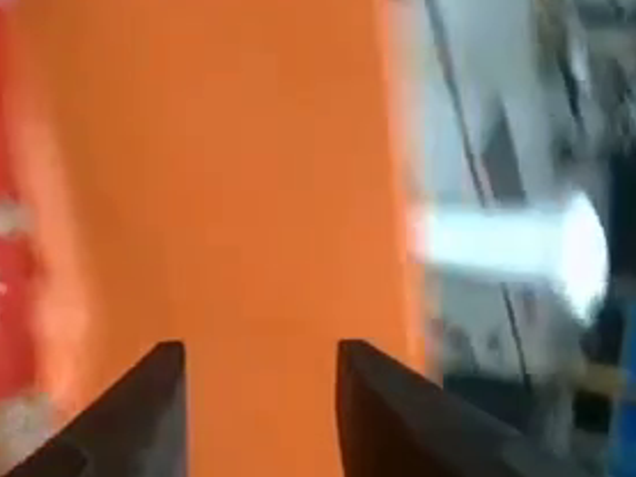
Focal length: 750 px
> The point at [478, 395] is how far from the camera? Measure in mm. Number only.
2186
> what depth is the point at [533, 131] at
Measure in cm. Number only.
364.3
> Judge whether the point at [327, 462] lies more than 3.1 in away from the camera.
Yes
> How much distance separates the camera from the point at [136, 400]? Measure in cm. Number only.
8.0
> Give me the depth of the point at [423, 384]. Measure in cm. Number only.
9.1
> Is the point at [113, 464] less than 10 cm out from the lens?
Yes
